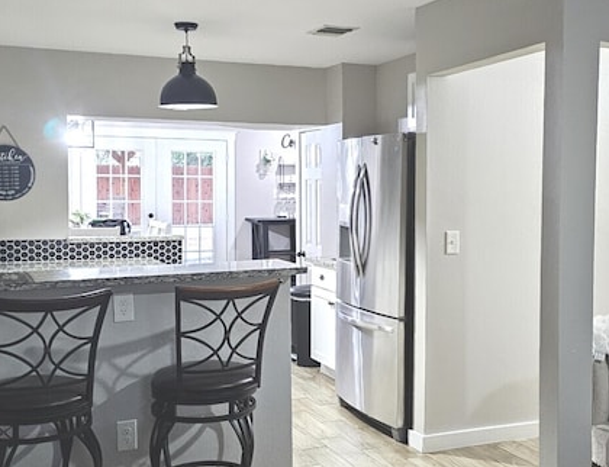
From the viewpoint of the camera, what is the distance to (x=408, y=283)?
15.2 ft

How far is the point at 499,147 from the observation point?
449 cm

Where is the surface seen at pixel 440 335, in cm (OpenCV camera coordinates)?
(76, 57, 443)

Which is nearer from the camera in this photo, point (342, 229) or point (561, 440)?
point (561, 440)

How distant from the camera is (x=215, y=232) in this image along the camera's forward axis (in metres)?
9.44

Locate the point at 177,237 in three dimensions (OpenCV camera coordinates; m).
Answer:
(-1.00, 0.03, 6.39)

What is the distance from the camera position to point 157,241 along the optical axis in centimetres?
624

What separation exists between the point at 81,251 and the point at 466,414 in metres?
3.04

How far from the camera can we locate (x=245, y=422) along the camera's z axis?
10.6ft

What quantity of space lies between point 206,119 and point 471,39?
105 inches

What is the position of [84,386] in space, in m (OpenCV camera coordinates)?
(-0.81, 0.56, 3.00)

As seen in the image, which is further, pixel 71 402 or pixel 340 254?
pixel 340 254

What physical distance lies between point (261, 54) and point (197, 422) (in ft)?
11.1

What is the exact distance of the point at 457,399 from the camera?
451 cm

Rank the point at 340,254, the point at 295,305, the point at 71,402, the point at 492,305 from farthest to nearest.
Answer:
the point at 295,305 > the point at 340,254 > the point at 492,305 > the point at 71,402

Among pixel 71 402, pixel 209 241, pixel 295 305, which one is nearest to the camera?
pixel 71 402

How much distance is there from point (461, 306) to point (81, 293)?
7.07ft

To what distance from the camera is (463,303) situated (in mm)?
4470

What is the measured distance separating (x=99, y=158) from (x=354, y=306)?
15.5 ft

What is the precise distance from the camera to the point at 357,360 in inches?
198

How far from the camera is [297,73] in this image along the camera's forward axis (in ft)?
20.8

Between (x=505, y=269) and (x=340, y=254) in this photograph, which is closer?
(x=505, y=269)

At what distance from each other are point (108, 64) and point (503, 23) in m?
3.13
